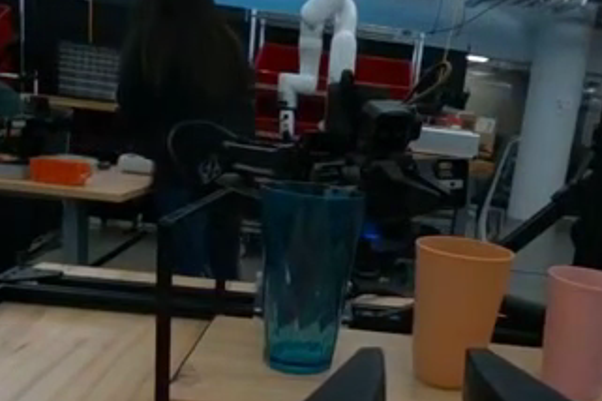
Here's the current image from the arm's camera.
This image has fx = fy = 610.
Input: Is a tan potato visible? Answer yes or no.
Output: No
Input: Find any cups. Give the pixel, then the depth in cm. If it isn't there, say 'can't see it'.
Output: <460, 310>, 50.0cm
